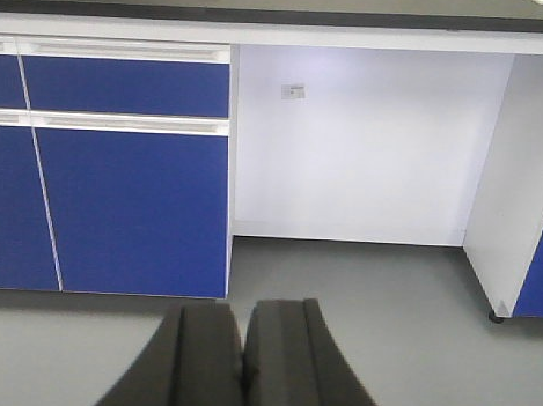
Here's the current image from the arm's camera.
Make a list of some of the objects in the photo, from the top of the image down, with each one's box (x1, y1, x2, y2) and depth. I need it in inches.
- blue cabinet: [23, 56, 229, 118]; 42.9 in
- white electrical outlet: [281, 83, 306, 99]; 55.5 in
- blue cabinet: [38, 128, 228, 297]; 48.6 in

